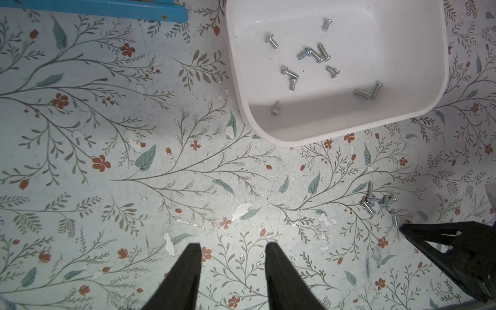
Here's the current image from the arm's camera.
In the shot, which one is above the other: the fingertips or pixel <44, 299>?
The fingertips
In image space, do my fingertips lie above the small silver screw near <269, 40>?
No
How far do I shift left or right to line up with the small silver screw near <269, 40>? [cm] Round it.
Right by 4cm
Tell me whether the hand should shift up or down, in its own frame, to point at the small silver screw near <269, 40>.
Up
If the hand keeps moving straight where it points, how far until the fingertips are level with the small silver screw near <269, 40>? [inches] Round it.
8in
